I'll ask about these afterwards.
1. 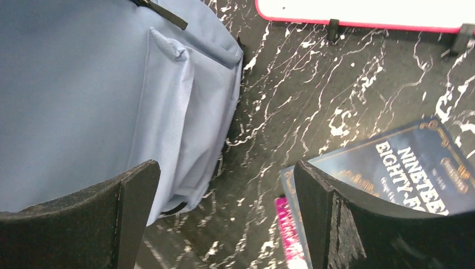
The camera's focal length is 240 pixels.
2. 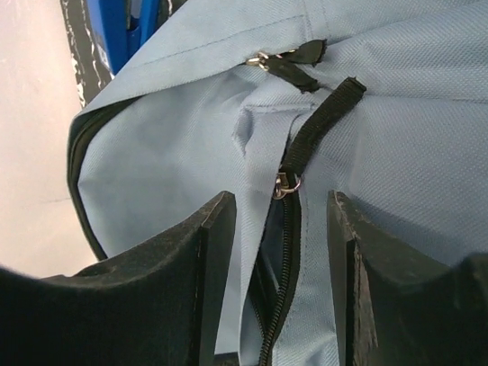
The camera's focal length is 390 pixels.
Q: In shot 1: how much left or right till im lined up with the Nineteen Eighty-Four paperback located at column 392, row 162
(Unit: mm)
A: Right: 200 millimetres
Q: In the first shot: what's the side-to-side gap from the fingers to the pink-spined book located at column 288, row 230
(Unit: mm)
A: Right: 82 millimetres
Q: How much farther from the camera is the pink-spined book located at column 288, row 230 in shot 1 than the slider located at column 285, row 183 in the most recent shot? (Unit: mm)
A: 190 millimetres
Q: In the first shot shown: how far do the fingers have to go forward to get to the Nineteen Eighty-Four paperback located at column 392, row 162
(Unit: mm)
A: ~82 millimetres
